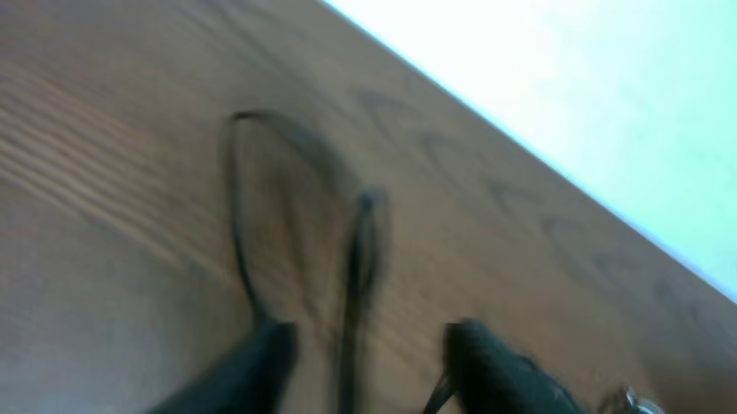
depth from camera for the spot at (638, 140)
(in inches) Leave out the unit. 18.8
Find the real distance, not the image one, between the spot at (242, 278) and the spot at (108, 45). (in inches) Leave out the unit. 9.2
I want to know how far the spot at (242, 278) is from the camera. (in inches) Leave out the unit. 11.9
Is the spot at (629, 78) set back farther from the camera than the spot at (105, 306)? Yep.
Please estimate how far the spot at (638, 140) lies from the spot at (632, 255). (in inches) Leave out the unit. 8.1
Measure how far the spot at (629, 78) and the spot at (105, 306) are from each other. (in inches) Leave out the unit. 21.4
